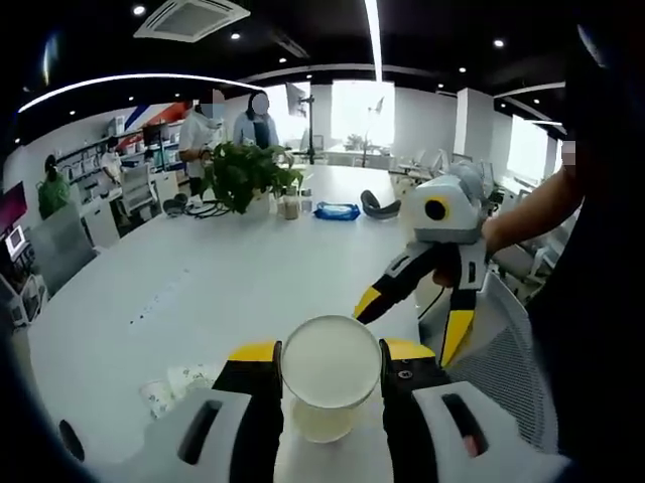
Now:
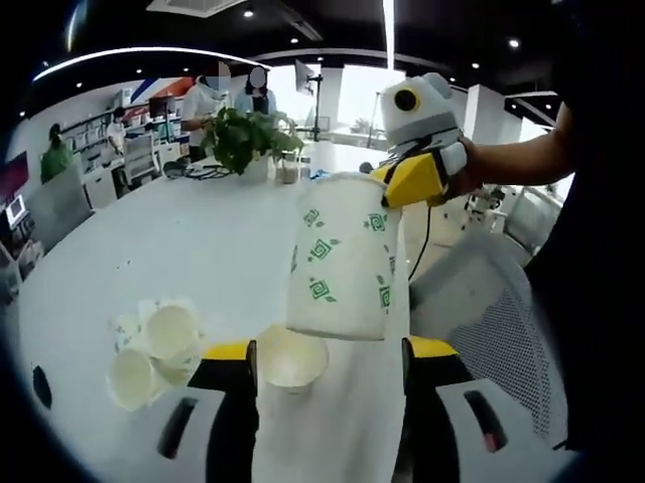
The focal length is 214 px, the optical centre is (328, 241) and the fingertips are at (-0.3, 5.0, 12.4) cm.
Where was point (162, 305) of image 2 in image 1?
[192, 374]
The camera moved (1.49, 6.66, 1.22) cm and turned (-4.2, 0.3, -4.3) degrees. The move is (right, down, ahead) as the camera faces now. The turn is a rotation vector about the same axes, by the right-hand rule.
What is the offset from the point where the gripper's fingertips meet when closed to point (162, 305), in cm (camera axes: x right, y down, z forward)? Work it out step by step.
Match in image 1: (192, 374)
Lens distortion: too large to triangulate
Depth ≈ 21.2 cm
Right of the camera ≈ -22.1 cm
Down from the camera ≈ 8.6 cm
Offset = (right, down, depth) − fingertips = (-22.1, 8.6, 21.2) − (-0.3, 5.0, 12.4) = (-21.8, 3.6, 8.8) cm
Between the fingers? no
